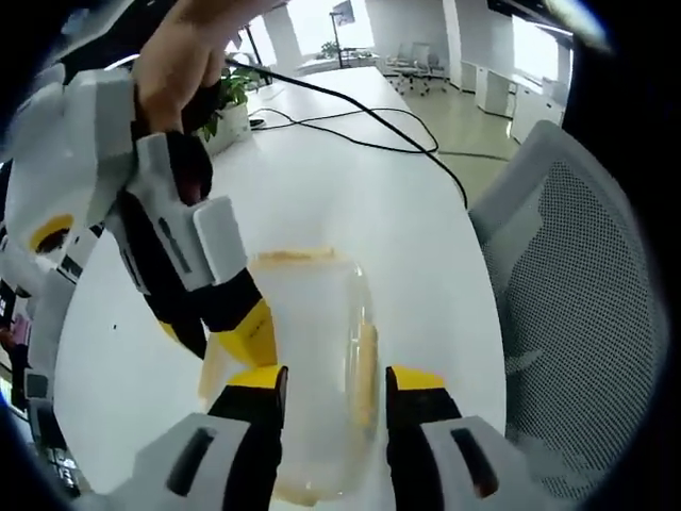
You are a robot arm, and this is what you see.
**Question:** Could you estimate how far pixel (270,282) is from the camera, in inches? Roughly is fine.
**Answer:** 10

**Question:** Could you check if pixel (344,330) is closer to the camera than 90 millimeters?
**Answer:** no

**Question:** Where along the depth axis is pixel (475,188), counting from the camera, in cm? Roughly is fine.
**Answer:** 134

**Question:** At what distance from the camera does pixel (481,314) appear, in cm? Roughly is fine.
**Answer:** 18

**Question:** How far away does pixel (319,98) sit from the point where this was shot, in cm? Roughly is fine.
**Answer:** 67

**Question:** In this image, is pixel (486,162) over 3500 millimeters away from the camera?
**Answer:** no

